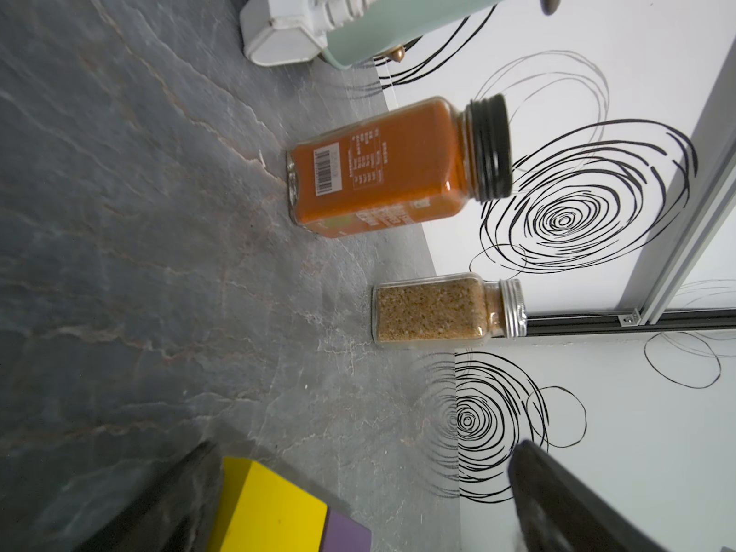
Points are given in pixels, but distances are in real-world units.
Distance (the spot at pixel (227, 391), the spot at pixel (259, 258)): 5.3 cm
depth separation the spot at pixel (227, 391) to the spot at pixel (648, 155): 34.7 cm
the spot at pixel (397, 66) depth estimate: 39.2 cm
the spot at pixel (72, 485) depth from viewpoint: 6.8 cm
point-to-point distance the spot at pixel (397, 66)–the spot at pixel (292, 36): 31.4 cm
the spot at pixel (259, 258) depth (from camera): 13.5 cm
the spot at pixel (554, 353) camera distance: 75.6 cm
